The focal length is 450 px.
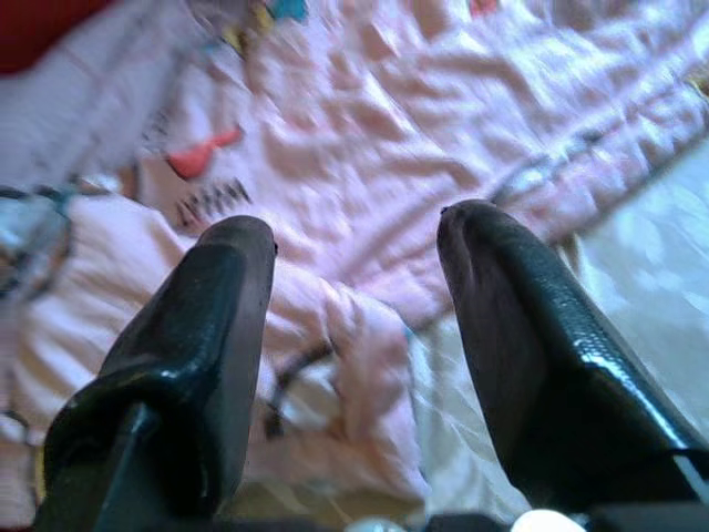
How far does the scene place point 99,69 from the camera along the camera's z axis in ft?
1.49

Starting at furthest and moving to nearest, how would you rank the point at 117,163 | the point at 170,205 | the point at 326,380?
the point at 117,163 → the point at 170,205 → the point at 326,380

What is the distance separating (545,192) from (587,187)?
36 mm

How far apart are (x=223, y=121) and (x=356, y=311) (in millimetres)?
279

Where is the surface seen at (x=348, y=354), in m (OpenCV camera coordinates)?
(-0.001, 0.053, 0.258)

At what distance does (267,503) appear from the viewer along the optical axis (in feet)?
1.00

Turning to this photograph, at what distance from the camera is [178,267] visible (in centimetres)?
7.1

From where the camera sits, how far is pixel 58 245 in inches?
11.93

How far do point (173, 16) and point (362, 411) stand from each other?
502 mm

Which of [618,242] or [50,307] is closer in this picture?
[50,307]

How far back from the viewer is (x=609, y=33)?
0.41 meters

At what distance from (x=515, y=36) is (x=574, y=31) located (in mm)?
62

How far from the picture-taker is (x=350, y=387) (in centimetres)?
26.1

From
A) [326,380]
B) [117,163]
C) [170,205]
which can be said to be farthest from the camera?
[117,163]

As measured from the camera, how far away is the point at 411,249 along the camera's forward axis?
13.41 inches

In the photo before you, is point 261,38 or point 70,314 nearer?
point 70,314

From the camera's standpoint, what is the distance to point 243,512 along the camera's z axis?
307 millimetres

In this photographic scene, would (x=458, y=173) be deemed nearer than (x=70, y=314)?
No

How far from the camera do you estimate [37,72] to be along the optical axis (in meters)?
0.44

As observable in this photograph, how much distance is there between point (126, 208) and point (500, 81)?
1.040 ft

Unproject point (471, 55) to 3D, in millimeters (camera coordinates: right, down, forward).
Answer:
(107, -181, 384)

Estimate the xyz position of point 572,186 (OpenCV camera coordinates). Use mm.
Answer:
(181, -62, 356)

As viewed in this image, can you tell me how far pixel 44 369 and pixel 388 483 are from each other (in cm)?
21.7
